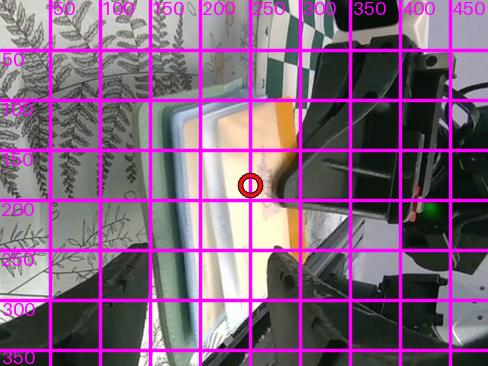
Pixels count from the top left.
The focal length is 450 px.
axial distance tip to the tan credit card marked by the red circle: 1.8 inches
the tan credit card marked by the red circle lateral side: right
